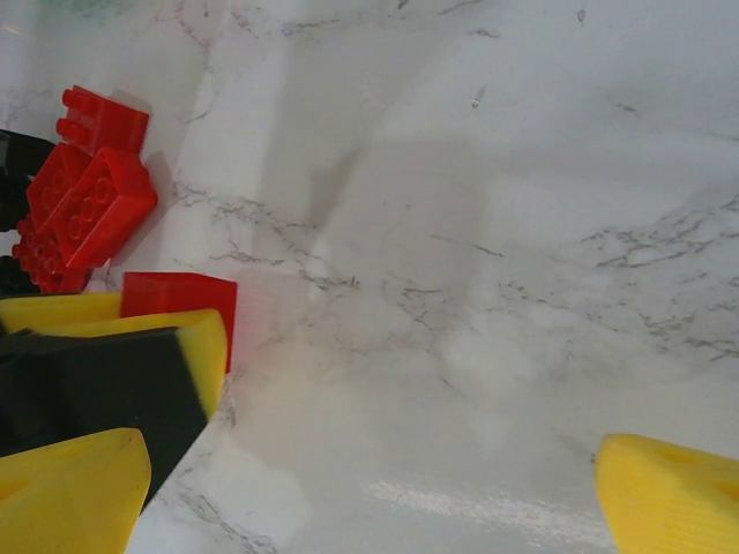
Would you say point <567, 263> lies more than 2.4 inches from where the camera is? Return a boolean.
True
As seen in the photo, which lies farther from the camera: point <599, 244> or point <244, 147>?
point <244, 147>
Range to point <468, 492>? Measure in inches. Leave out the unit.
5.8
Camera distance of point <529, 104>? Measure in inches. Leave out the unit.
5.4
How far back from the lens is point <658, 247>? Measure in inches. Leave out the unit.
4.7
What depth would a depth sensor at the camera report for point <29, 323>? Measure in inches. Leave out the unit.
6.1
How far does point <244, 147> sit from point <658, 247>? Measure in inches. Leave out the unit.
6.5
